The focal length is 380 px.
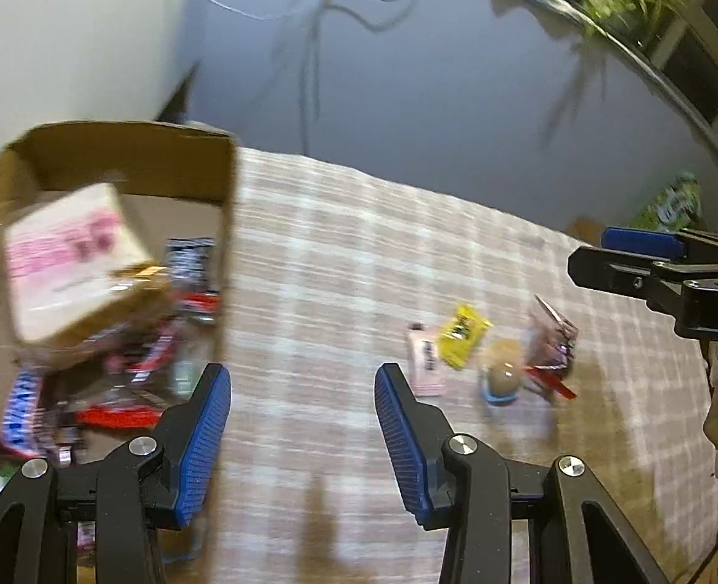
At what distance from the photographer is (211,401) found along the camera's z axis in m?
0.09

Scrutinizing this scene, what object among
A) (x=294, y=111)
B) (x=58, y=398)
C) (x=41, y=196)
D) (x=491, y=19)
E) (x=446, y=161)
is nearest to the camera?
(x=58, y=398)

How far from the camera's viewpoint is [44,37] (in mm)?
160

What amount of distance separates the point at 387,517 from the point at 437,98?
0.68m

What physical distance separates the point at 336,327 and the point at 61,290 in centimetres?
16.0

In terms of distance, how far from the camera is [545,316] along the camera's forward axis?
0.992ft

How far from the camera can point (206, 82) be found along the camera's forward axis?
60.2 cm

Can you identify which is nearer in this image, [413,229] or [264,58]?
[413,229]

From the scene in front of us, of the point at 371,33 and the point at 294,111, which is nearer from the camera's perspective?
the point at 371,33

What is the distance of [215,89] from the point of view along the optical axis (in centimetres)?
61.7

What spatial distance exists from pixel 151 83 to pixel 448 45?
0.48 m

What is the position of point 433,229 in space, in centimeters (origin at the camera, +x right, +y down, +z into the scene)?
(6.2, -5.1, 30.7)

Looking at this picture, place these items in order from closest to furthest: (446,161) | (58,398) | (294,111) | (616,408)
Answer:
1. (58,398)
2. (616,408)
3. (294,111)
4. (446,161)

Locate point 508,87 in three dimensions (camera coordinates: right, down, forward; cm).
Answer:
(29.5, -37.4, 60.0)

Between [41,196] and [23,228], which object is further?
[41,196]

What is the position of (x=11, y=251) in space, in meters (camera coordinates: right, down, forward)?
(-0.188, -0.020, 0.141)

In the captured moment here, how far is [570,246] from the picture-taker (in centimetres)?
36.6

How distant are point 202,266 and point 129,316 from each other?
0.07 metres

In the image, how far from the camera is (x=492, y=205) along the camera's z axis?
0.86m

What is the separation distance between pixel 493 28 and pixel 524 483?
0.68 m

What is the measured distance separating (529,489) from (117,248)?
0.634 feet

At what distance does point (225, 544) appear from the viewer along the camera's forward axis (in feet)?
0.50

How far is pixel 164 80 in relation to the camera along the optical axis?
439mm
